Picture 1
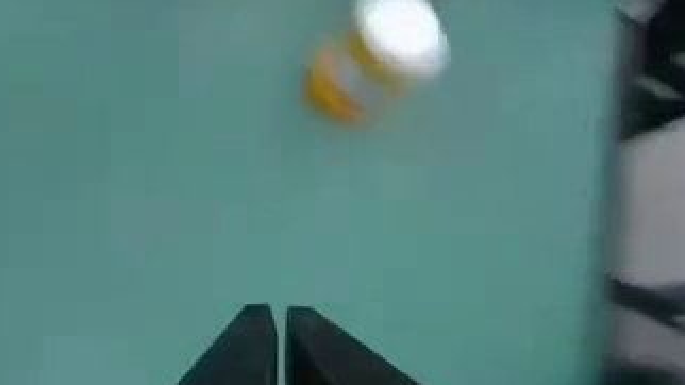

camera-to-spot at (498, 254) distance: 404 mm.
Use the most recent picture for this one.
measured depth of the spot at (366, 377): 79 mm.
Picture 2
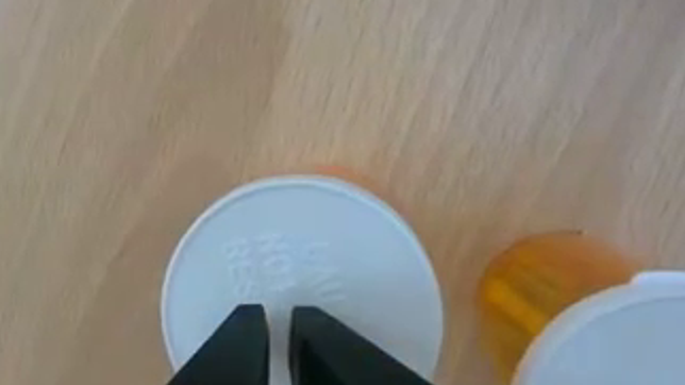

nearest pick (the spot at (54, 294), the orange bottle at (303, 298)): The orange bottle at (303, 298).
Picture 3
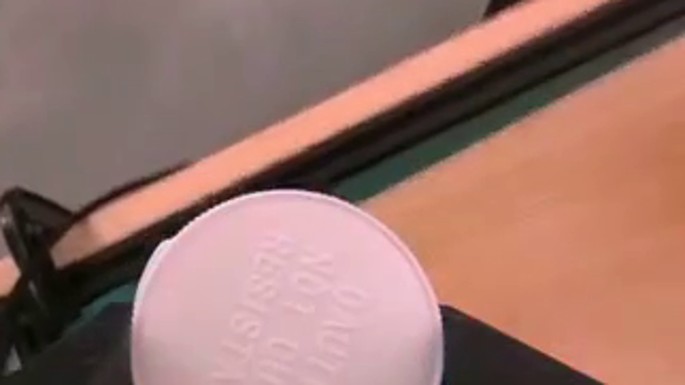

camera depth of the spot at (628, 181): 213 mm.
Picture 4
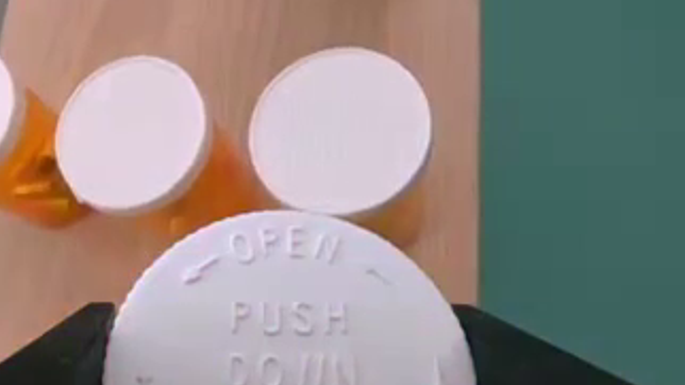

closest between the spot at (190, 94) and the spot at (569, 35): The spot at (190, 94).
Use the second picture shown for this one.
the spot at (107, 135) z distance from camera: 168 mm.
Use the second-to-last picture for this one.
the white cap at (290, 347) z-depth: 93 mm.
